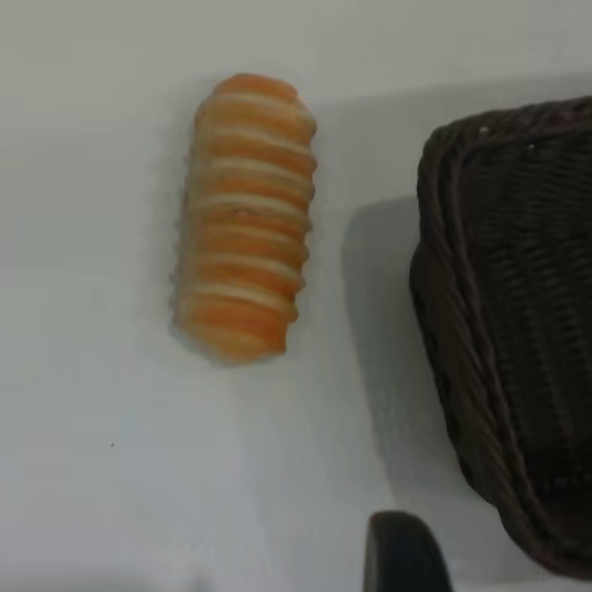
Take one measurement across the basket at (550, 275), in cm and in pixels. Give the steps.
Physical size ≈ 20.0 cm
Edge pixels: (551, 103), (551, 570)
Size in the image = 570 - 103 = 467 px
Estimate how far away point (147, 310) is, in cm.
46.2
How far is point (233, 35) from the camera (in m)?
0.510
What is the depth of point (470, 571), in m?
0.452
